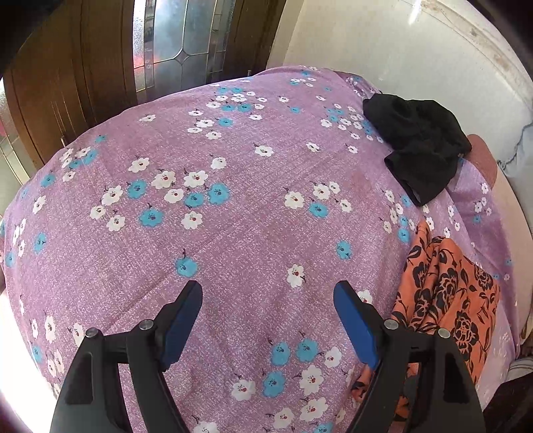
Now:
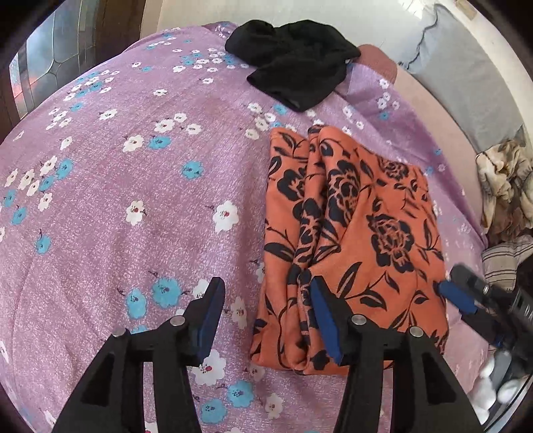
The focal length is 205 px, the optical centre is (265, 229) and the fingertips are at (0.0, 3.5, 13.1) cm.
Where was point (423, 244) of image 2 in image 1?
[483, 345]
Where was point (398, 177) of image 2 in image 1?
[485, 287]
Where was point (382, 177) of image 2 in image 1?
[475, 284]
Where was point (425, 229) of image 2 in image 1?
[486, 335]
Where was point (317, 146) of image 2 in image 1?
[437, 253]
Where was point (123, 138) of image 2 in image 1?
[284, 189]
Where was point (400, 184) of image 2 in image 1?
[484, 294]
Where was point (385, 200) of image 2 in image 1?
[471, 303]
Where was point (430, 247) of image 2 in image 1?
[485, 348]
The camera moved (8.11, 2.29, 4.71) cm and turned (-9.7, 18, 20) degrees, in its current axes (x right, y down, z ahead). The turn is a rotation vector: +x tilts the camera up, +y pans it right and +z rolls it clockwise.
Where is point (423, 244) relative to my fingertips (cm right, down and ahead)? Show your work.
Same point in image 1: (483, 345)
Lens distortion: too large to triangulate
Depth by eye ≈ 17.7 cm
Right of the camera ≈ 17.4 cm
Down from the camera ≈ 1.8 cm
From the fingertips = (right, down, depth) - fingertips = (17.4, 1.8, 17.7) - (0.0, 3.5, 13.1) = (17.4, -1.7, 4.6) cm
Between the fingers? no
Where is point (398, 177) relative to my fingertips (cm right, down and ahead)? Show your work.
Same point in image 1: (485, 287)
Lens distortion: too large to triangulate
Depth by eye ≈ 21.9 cm
Right of the camera ≈ 17.3 cm
Down from the camera ≈ -6.7 cm
From the fingertips = (right, down, depth) - fingertips = (17.3, -6.7, 21.9) - (0.0, 3.5, 13.1) = (17.3, -10.2, 8.8) cm
Between the fingers? no
